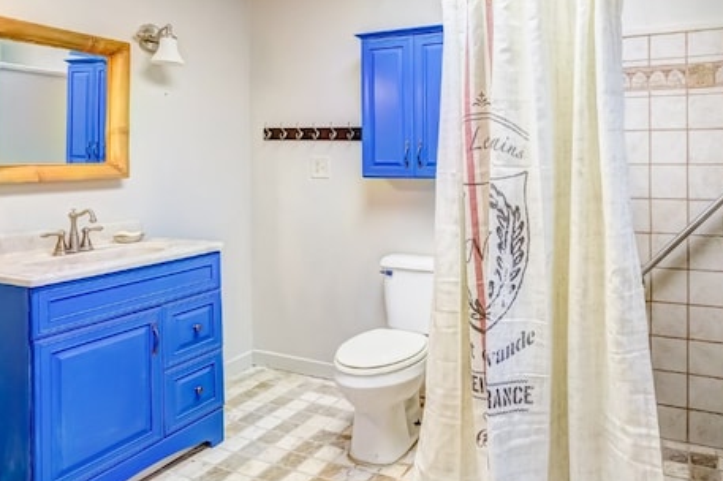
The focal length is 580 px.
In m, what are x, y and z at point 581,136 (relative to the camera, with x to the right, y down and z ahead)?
(0.62, -0.29, 1.62)

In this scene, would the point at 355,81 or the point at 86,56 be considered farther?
the point at 355,81

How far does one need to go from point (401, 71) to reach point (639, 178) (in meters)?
1.14

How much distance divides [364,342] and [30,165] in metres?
1.51

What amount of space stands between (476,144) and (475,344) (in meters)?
0.59

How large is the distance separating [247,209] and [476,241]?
6.46 ft

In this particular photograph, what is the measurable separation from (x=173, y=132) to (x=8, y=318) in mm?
1312

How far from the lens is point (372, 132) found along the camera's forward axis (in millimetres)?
2760

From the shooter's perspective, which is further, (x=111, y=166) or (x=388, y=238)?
(x=388, y=238)

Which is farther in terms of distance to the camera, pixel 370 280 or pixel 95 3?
pixel 370 280

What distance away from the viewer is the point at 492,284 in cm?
168

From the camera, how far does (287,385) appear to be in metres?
3.22

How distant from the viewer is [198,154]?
3047 millimetres

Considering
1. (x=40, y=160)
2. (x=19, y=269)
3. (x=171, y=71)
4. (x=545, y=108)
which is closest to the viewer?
(x=545, y=108)

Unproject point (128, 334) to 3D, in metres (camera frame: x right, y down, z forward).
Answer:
(-0.85, 0.34, 2.14)

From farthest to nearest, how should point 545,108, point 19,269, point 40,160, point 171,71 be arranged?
1. point 171,71
2. point 40,160
3. point 19,269
4. point 545,108

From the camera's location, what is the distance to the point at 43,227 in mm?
2338

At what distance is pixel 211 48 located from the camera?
121 inches

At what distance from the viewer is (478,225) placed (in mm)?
1726

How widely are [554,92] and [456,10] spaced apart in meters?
0.41

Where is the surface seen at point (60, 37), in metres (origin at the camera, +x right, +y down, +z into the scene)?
(-1.22, -0.82, 2.31)

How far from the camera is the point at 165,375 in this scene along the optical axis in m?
2.30

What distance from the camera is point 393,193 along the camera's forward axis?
298cm
